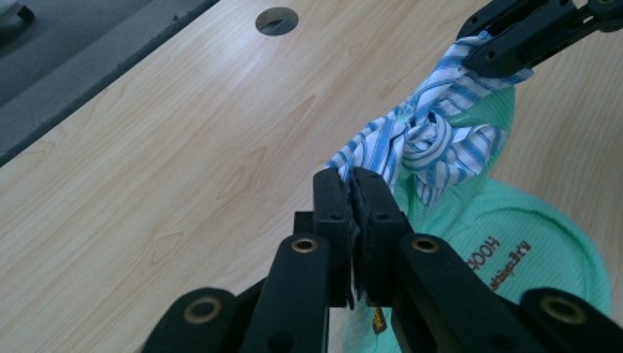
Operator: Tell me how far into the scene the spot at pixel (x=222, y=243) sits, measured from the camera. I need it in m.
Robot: ~0.247 m.
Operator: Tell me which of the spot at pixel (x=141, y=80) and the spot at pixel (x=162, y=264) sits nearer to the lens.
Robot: The spot at pixel (x=162, y=264).
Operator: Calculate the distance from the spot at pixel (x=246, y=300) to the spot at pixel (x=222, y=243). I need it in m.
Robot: ~0.193 m.
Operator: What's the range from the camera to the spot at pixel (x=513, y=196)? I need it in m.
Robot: ~0.238 m.
